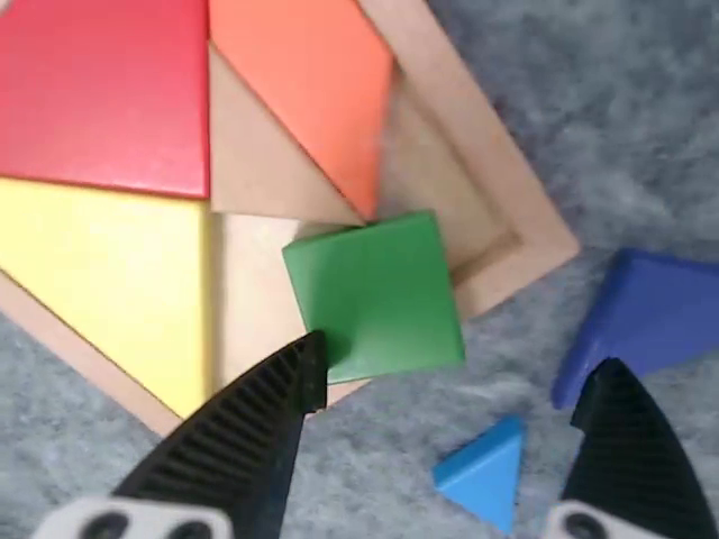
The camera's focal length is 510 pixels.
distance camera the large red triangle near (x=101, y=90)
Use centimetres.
10.3
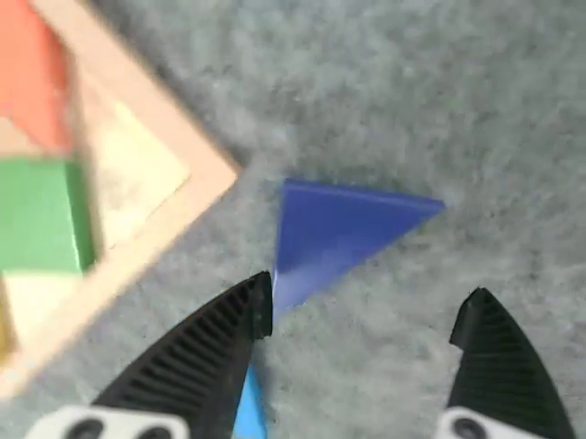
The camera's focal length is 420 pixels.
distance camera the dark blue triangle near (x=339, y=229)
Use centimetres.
13.1
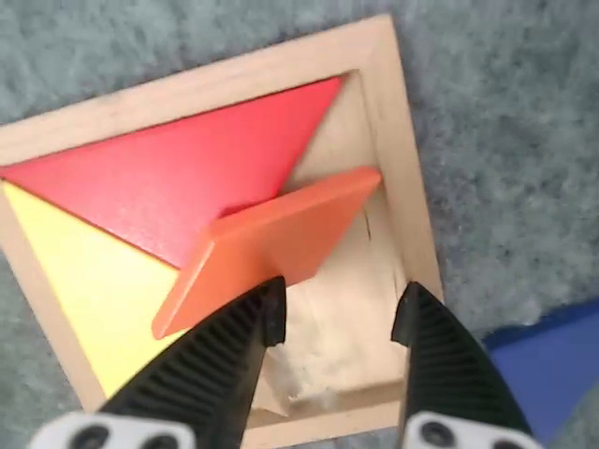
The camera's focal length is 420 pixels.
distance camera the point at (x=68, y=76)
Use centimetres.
11.5
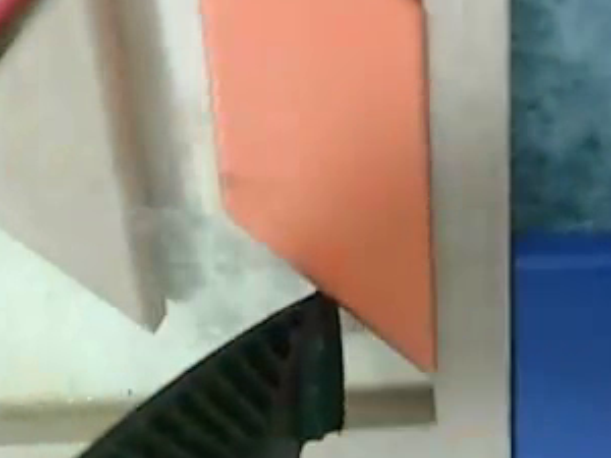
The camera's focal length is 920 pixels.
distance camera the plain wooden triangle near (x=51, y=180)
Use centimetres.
12.6
